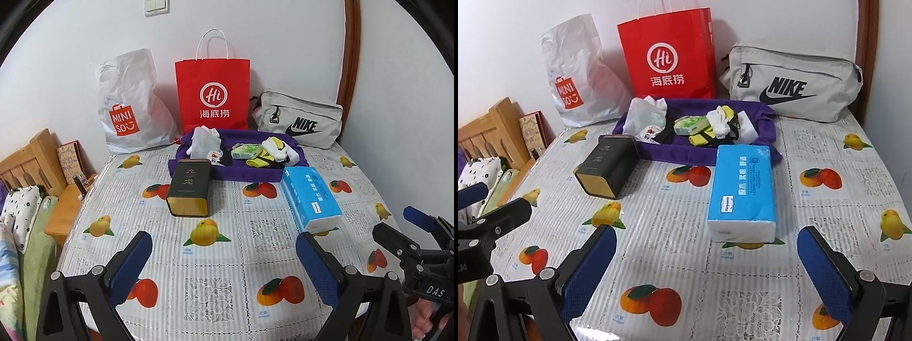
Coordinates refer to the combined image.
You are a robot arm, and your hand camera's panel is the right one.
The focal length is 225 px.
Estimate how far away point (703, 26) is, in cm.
47.9
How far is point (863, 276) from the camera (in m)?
0.063
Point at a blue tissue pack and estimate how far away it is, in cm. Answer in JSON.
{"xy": [742, 186], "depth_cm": 30.4}
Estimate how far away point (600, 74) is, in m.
0.531
